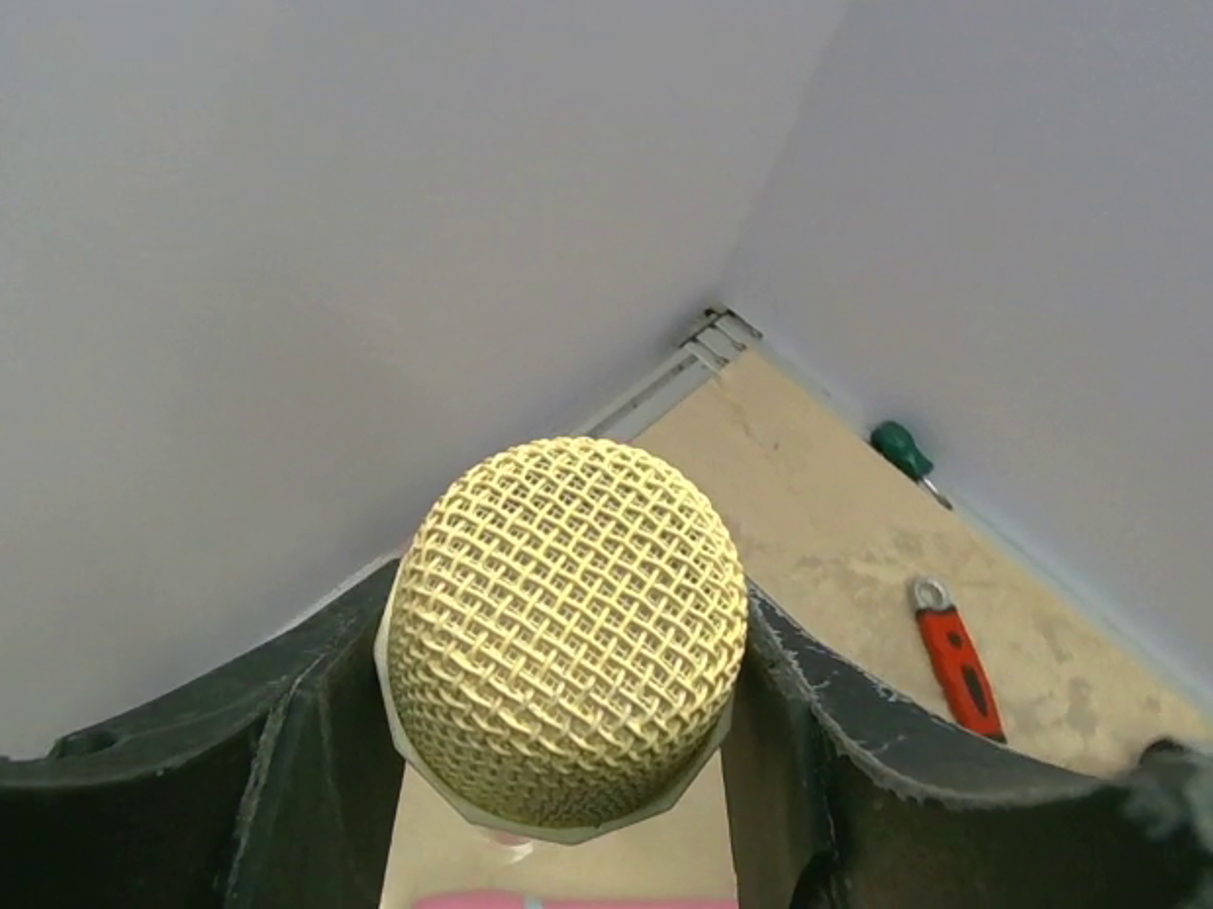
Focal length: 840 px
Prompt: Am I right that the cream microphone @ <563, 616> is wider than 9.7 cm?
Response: No

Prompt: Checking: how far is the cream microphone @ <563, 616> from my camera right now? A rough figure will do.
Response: Roughly 11 cm

